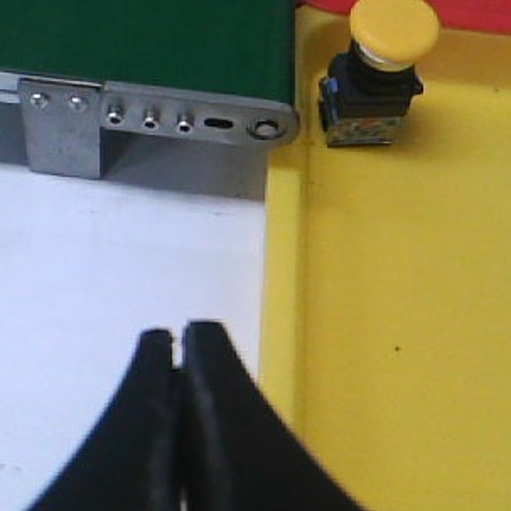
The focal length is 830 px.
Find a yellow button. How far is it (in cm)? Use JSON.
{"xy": [393, 24], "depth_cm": 34.4}
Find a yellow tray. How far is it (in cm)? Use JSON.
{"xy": [491, 351], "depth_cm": 35.0}
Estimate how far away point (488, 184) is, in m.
0.40
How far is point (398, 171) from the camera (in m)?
0.40
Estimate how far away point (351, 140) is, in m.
0.40
